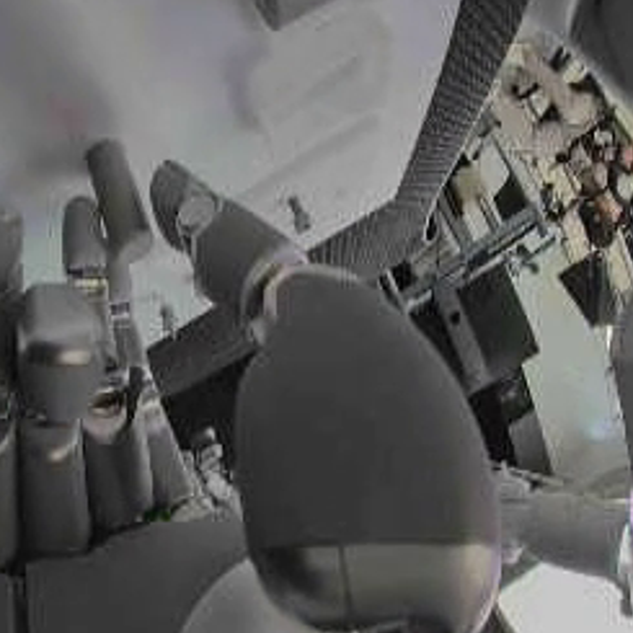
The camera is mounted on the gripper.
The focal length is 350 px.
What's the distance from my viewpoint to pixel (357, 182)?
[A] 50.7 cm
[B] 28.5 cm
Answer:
B
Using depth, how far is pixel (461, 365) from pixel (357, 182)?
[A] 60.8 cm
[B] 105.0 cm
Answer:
B
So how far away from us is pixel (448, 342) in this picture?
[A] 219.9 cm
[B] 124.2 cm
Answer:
B
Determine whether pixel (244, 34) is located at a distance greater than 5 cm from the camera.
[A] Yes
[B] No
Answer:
A
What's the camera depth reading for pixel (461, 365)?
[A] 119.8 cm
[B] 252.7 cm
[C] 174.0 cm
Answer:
A
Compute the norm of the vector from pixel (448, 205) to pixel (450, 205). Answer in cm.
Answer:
2.0 cm.
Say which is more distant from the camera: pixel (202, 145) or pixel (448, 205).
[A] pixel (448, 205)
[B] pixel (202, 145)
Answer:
A
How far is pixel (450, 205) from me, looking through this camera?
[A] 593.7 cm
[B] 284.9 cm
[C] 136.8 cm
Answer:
C
